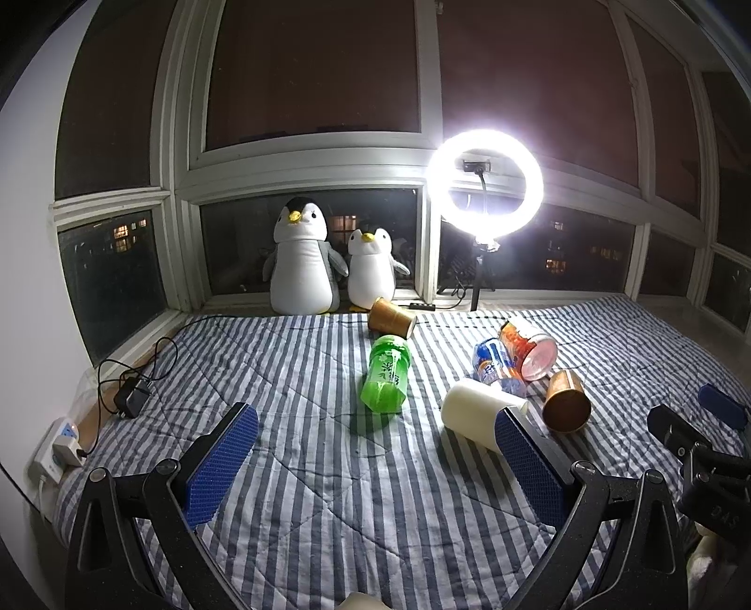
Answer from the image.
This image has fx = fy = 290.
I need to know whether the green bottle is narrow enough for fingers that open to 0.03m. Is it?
no
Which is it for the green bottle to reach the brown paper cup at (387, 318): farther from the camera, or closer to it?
farther
